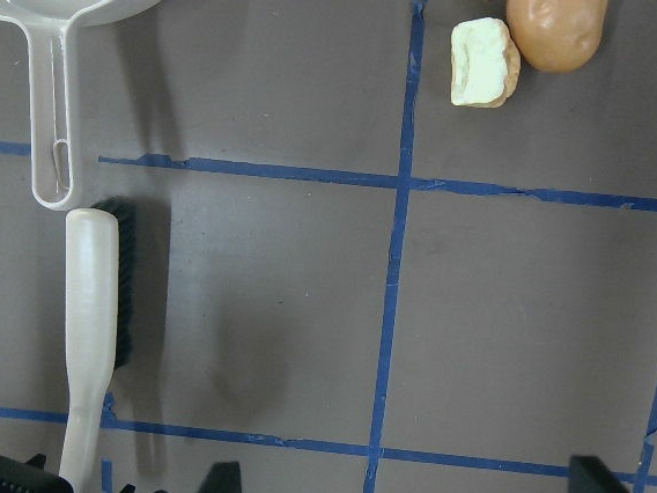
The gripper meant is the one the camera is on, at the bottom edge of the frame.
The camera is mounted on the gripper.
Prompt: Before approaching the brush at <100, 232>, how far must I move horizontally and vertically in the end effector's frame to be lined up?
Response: Left 20.4 centimetres; up 6.5 centimetres.

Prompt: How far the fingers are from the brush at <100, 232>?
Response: 32.3 centimetres.

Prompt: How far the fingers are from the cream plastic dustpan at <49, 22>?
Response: 38.3 centimetres.

